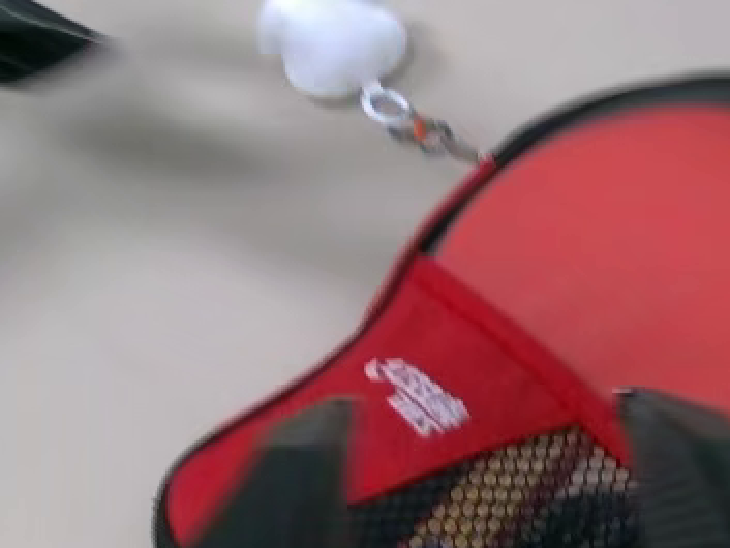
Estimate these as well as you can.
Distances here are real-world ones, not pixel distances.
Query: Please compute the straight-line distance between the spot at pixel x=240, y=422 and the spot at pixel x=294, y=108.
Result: Estimated: 173 millimeters.
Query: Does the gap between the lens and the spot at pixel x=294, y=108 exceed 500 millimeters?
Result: no
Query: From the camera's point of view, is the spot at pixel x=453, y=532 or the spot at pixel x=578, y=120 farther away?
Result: The spot at pixel x=578, y=120, I'd say.
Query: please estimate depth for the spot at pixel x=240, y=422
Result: The camera is 245 millimeters from the spot at pixel x=240, y=422.
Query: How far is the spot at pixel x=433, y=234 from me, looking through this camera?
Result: That's 285 millimeters.
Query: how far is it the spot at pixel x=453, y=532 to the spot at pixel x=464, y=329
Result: Around 66 millimeters, point to point.
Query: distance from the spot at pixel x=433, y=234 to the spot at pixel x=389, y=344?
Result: It's about 50 millimeters.
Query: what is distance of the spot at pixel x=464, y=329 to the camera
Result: It's about 250 millimeters away.
